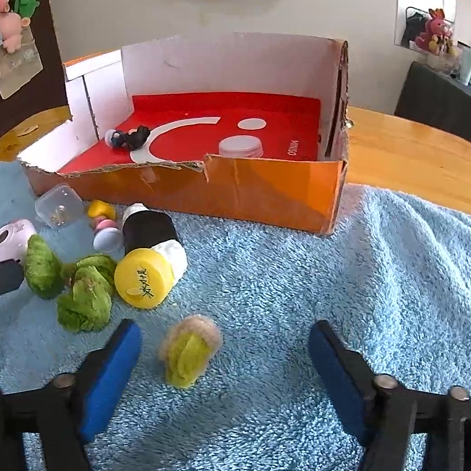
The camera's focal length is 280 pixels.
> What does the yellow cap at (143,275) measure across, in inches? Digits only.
1
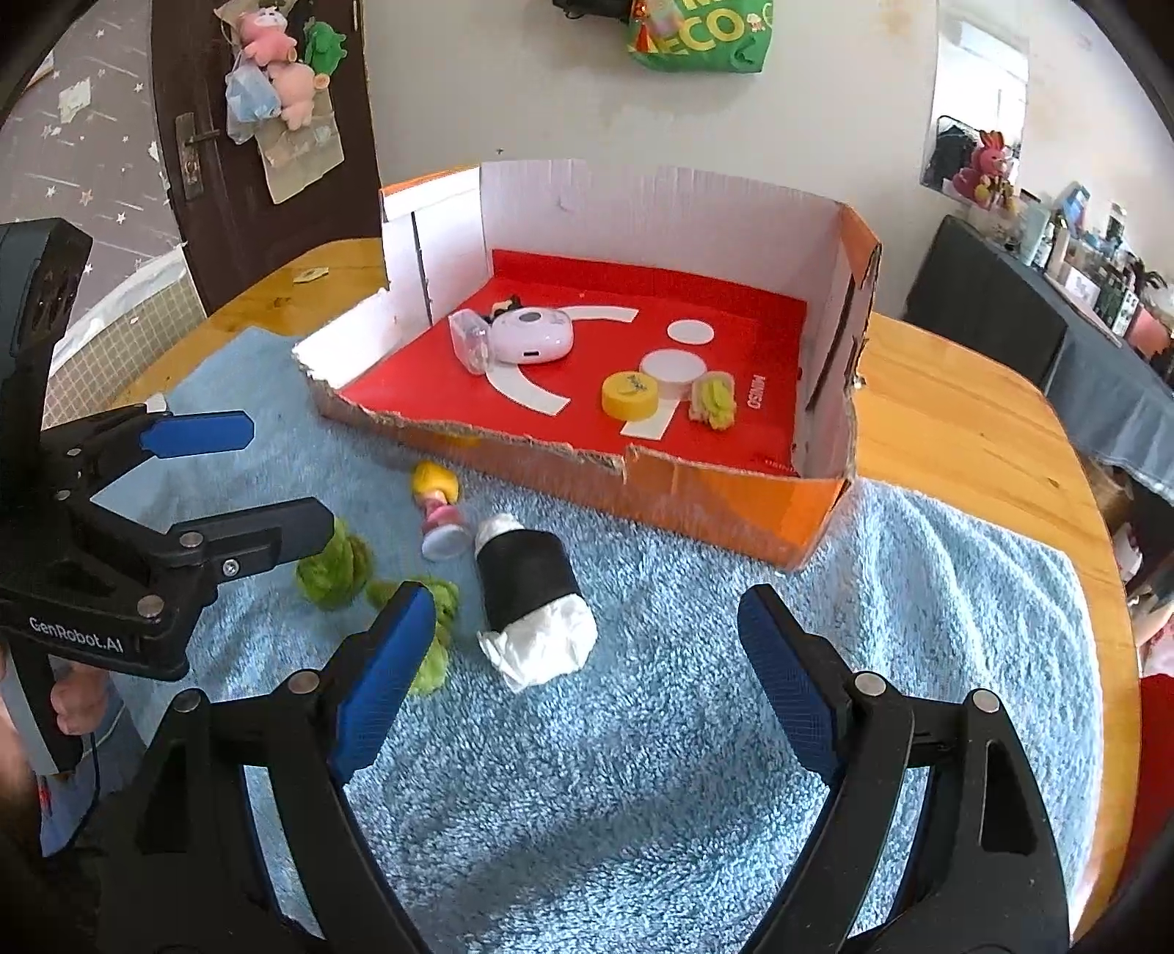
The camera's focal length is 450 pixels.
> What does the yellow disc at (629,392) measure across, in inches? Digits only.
1
